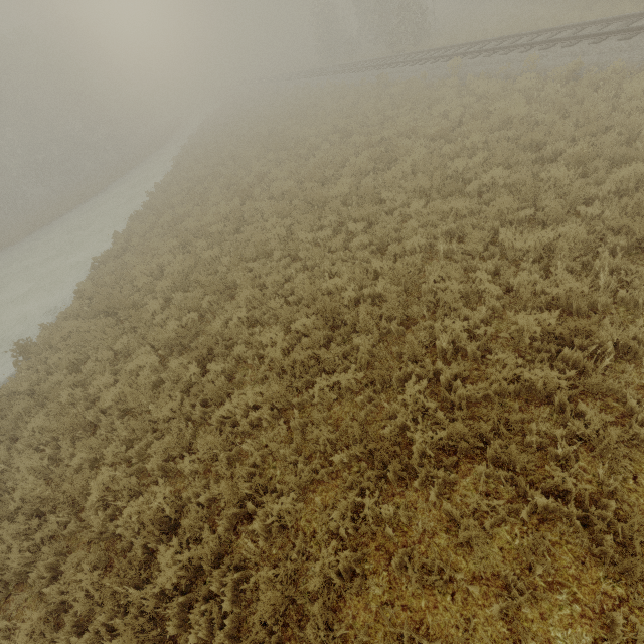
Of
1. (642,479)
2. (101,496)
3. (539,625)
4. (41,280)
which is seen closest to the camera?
(539,625)

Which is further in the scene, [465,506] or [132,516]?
[132,516]

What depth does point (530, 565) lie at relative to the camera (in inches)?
140

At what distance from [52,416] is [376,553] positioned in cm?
828

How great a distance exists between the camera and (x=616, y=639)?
289 cm

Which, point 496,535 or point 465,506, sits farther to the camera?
point 465,506

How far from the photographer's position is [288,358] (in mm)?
6559

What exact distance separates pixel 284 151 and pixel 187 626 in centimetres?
1839

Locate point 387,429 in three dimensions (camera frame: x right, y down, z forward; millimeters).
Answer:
(1005, 1634, 4910)

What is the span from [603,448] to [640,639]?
1764 mm

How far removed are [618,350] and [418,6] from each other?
3091 cm

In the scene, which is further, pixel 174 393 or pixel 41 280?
pixel 41 280

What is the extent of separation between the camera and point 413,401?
5270 millimetres

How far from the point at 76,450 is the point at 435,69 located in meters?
23.1

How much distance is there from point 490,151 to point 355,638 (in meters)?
12.3

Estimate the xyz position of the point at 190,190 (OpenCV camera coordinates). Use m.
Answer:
(-7.47, -7.47, 18.33)

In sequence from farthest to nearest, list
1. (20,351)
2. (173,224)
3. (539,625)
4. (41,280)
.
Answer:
1. (41,280)
2. (173,224)
3. (20,351)
4. (539,625)

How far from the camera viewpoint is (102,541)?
558 centimetres

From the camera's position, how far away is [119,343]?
30.3ft

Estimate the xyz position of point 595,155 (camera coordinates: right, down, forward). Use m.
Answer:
(6.36, -3.88, 7.50)

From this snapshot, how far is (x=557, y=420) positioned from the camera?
444 cm

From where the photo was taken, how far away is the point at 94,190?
113 ft

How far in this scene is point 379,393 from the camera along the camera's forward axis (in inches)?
224
